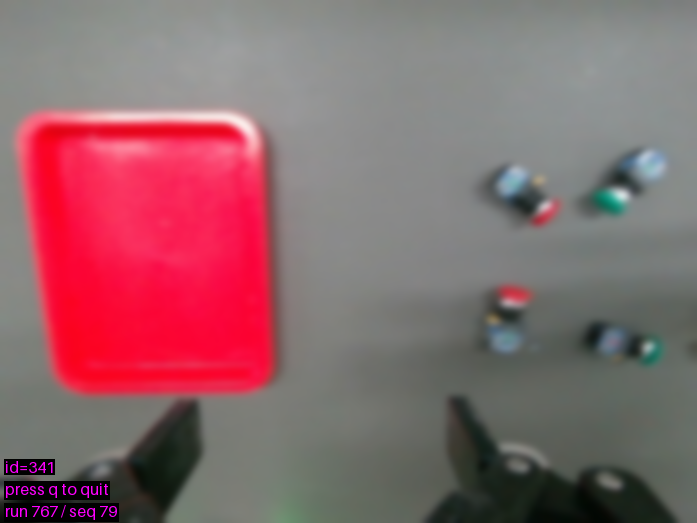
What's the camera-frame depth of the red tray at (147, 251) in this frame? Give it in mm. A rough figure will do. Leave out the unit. 514
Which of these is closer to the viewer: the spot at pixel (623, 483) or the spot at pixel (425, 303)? spot at pixel (623, 483)
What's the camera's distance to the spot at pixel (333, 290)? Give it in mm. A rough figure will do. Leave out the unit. 531
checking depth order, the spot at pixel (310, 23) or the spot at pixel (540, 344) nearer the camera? spot at pixel (310, 23)
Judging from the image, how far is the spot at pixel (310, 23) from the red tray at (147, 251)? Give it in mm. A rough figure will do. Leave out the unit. 328
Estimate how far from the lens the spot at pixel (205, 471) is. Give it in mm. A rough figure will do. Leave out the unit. 576
